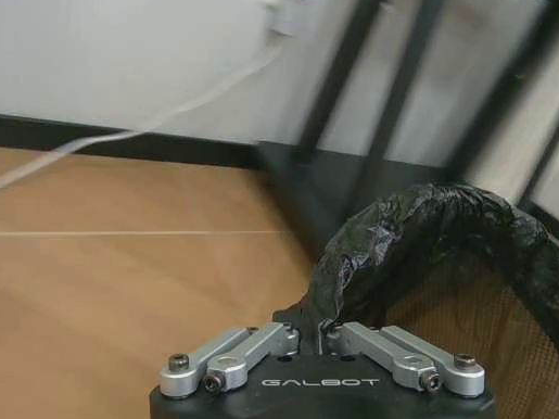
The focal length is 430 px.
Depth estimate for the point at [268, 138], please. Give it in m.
0.990m

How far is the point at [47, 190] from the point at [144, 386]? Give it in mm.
386mm

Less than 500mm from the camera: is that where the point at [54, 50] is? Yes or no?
no

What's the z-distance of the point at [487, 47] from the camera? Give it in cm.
112.6cm

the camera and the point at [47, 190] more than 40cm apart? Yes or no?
yes

